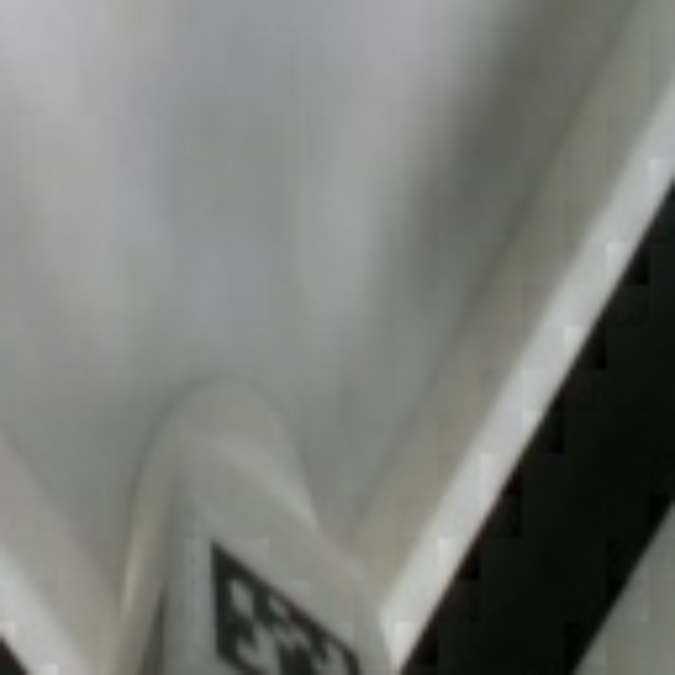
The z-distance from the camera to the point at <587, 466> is 170 millimeters.
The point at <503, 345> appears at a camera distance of 148 millimeters.
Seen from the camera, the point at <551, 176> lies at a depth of 161 millimeters.
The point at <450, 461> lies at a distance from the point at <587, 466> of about 41 millimeters.
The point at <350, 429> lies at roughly 160 millimeters from the camera.
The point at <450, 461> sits 143 millimeters from the camera.
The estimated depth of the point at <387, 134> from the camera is 157 millimeters.
